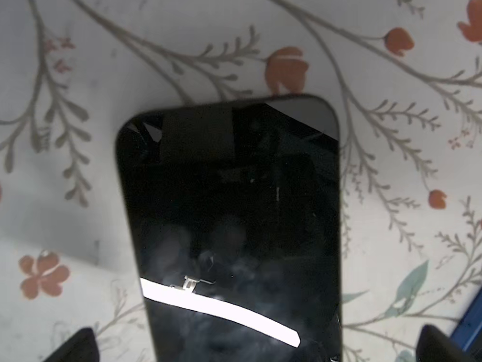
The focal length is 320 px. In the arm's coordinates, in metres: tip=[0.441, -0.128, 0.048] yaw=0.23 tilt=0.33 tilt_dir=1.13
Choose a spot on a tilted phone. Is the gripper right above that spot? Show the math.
Tilted phone: at (232, 246)
Spot straight below the gripper: (240, 293)
Offset right in the image ≈ -0.003 m
Offset up in the image ≈ 0.017 m
Image right, in the arm's axes = (cos(yaw), sin(yaw)) = (cos(0.23), sin(0.23)) = (0.974, 0.228)
Image up, in the arm's axes = (-sin(yaw), cos(yaw)) = (-0.228, 0.974)
Move = offset right · image right + offset up · image up = -0.003 · (0.974, 0.228) + 0.017 · (-0.228, 0.974) = (-0.007, 0.016) m
New position = tip + move = (0.441, -0.128) + (-0.007, 0.016) = (0.434, -0.112) m
Distance to move = √((-0.007)² + 0.016²) = 0.017 m
Lined up (within 0.02 m)? 0.017 < 0.02, so yes
